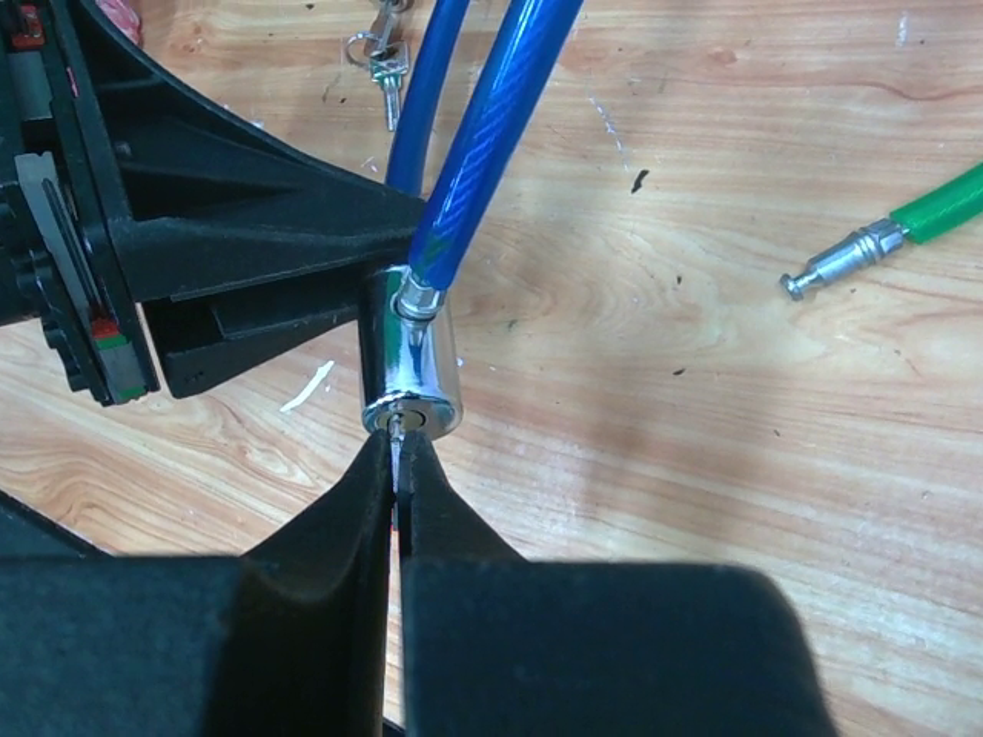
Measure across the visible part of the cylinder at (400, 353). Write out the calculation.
Real span ≈ 2.3 cm
Edges: (361, 355), (455, 351)
Apparent span = sqrt((455 - 361)^2 + (355 - 351)^2) = 94 px
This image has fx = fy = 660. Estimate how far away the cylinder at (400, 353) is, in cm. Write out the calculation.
Depth = focal length * real span / apparent span = 660 * 2.3 / 94 = 16.1 cm
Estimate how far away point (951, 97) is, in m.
0.192
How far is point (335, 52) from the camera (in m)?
0.309
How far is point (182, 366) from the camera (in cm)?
17.8
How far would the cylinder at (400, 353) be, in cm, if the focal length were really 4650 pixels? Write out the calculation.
Depth = focal length * real span / apparent span = 4650 * 2.3 / 94 = 113.8 cm
